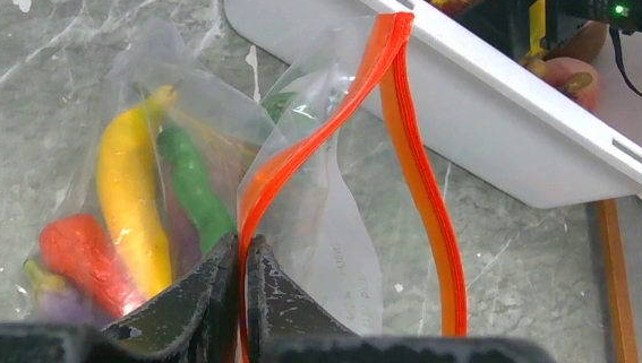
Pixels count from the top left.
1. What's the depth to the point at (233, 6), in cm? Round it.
~38cm
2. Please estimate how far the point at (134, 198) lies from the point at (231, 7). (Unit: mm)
~182mm
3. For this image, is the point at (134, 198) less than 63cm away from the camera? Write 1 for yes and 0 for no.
1
